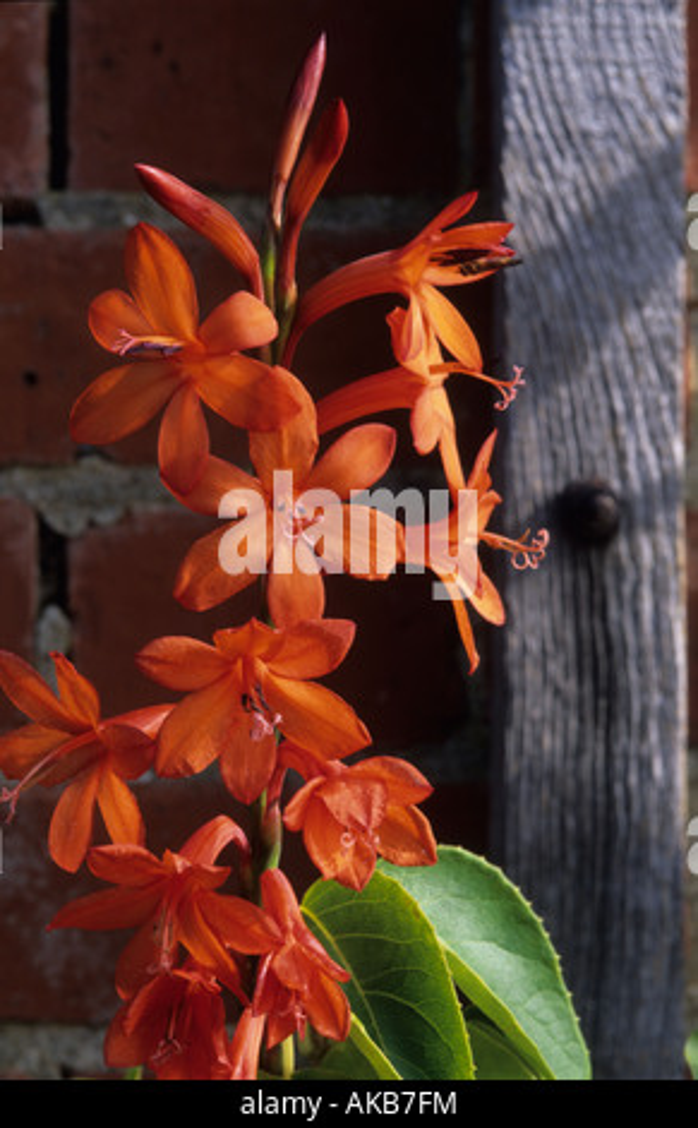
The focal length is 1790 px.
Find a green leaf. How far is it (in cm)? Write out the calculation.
Position in the image: (500, 958)
Opposite edges: (440, 848), (581, 1078)
Size in the image = sqrt((581 - 440)^2 + (1078 - 848)^2) = 270 px
True size ≈ 6.7 cm
Distance = focal length * true size / size in the image = 1790 * 6.7 / 270 = 44.4 cm
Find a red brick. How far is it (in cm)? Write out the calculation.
Position in the image: (135, 601)
Opposite edges: (106, 709), (161, 512)
Size in the image = sqrt((161 - 106)^2 + (709 - 512)^2) = 205 px
True size ≈ 6.3 cm
Distance = focal length * true size / size in the image = 1790 * 6.3 / 205 = 55.0 cm
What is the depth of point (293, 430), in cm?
35.8
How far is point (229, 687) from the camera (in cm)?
36.5
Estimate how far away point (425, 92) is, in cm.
55.2
